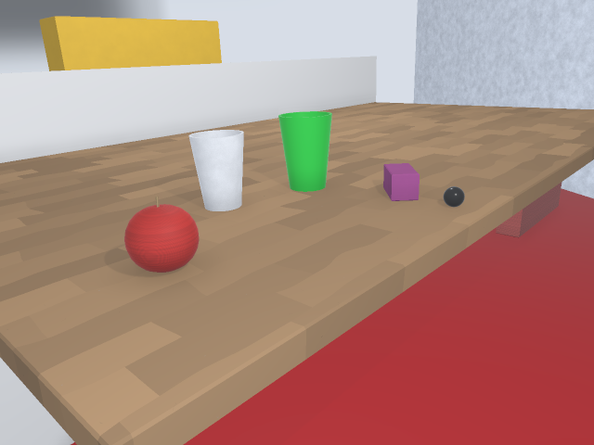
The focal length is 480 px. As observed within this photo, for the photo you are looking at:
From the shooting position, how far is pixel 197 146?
0.615 m

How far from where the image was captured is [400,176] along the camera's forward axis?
2.122 feet

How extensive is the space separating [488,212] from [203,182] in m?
0.368

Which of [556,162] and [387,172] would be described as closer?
[387,172]

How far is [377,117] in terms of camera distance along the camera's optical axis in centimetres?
154.9

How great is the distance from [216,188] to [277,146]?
0.491 metres

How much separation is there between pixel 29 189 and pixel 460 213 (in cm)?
69.3

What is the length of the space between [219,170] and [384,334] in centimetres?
130.6

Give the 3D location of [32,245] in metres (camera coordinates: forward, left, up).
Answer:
(0.552, 0.305, -0.026)

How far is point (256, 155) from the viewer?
1.017 m

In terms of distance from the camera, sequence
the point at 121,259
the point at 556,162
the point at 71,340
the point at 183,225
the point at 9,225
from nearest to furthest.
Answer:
the point at 71,340 < the point at 183,225 < the point at 121,259 < the point at 9,225 < the point at 556,162

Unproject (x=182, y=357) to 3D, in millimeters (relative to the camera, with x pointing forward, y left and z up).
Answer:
(330, 79, -93)

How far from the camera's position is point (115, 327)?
0.371 m

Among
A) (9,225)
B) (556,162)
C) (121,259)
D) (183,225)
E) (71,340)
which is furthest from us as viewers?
(556,162)

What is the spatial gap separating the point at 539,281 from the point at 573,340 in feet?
1.552

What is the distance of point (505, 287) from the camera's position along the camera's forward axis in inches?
81.24

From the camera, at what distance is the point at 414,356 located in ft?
5.326

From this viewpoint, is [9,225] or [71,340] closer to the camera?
[71,340]

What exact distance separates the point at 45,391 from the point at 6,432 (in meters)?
1.098

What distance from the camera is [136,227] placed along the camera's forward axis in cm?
43.5

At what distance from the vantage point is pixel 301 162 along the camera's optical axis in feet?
2.316

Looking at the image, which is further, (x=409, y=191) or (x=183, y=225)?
(x=409, y=191)

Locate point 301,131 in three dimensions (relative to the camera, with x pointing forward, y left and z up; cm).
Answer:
(68.5, -0.6, 13.1)
